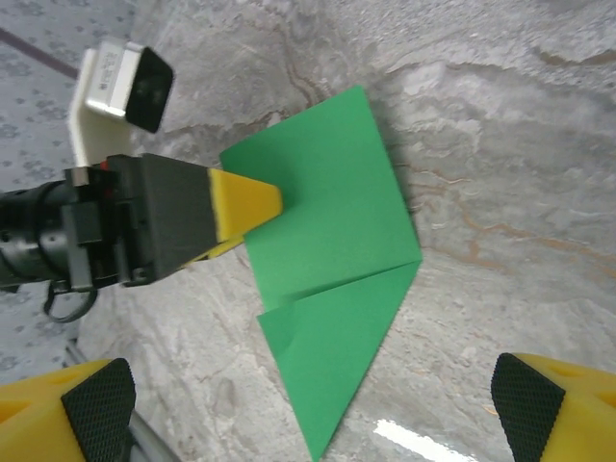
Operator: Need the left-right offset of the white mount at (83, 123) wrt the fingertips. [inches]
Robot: 4.8 to the left
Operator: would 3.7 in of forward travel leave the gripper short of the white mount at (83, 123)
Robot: yes
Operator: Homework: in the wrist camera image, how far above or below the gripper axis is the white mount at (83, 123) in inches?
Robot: 1.5 up
